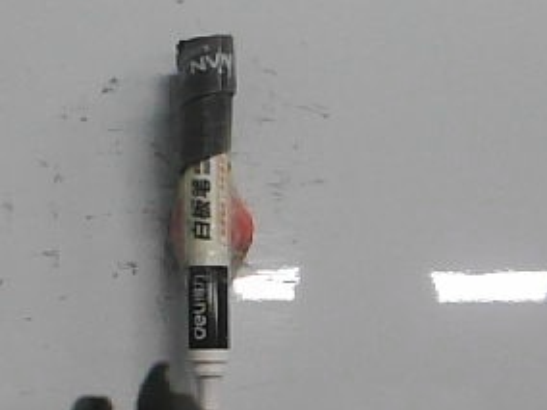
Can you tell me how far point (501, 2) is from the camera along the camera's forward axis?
0.368 meters

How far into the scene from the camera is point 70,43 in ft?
1.139

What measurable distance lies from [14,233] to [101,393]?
0.066 m

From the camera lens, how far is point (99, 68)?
1.138 ft

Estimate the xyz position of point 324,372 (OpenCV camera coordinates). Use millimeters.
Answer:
(18, 60, 341)

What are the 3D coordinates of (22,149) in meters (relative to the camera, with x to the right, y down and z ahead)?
(-0.092, -0.021, 0.339)

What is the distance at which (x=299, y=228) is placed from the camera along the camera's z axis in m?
0.347

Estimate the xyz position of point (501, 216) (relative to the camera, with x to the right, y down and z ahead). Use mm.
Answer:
(81, 5, 357)

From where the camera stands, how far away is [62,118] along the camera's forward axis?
1.124 ft

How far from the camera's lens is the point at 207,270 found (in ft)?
1.034

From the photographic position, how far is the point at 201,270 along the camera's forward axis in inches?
12.42

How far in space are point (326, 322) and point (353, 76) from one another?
9.1 cm

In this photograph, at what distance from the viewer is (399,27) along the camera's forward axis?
362 millimetres

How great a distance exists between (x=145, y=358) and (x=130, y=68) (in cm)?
10.7

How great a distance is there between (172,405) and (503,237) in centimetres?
25.9

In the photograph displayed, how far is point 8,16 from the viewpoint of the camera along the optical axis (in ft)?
1.135

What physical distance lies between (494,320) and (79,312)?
0.485ft

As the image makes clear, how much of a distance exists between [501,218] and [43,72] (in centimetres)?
17.5
